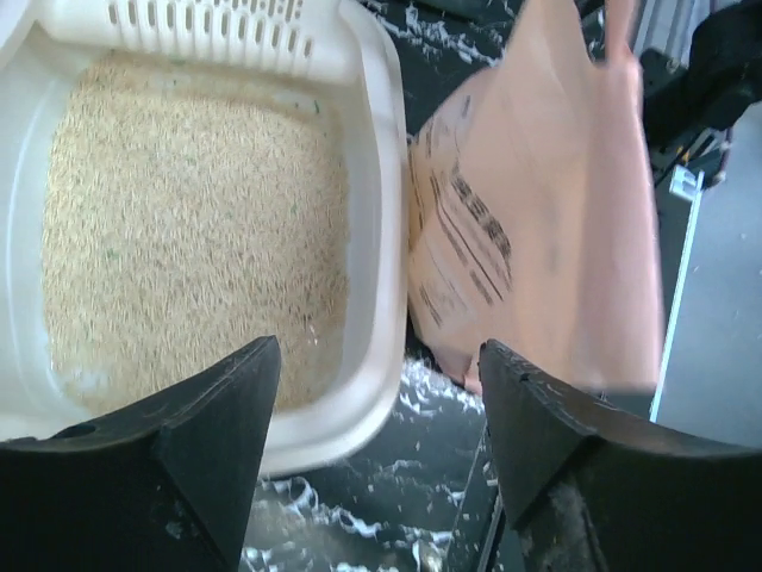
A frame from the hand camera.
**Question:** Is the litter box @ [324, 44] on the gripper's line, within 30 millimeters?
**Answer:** No

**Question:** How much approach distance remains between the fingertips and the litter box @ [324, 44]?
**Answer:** Around 282 millimeters

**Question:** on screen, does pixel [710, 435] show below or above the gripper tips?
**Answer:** Below

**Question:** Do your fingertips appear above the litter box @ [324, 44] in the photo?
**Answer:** No

